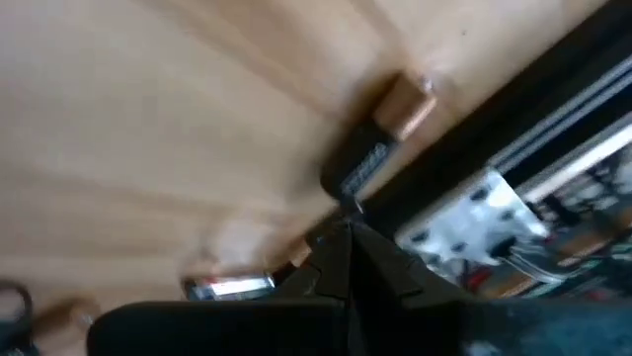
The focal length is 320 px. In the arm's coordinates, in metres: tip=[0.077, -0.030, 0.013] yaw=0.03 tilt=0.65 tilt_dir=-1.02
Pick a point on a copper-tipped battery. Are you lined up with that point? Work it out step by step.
Copper-tipped battery: pixel (380, 137)
Where the gripper would land if lowered vertically: (319, 162)
Offset right in the picture ≈ 0.020 m
Offset up in the picture ≈ 0.014 m
Picture right, in the arm's axes = (cos(yaw), sin(yaw)) = (cos(0.03), sin(0.03)) = (1.000, 0.030)
Picture up, in the arm's axes = (-sin(yaw), cos(yaw)) = (-0.030, 1.000)
Move = offset right × picture right + offset up × picture up = 0.020 × (1.000, 0.030) + 0.014 × (-0.030, 1.000) = (0.020, 0.015) m
Target = tip + move = (0.077, -0.030) + (0.020, 0.015) = (0.097, -0.015) m
Length of the move = √(0.020² + 0.015²) = 0.025 m
Lined up (within 0.02 m)? 0.025 ≥ 0.02, so no
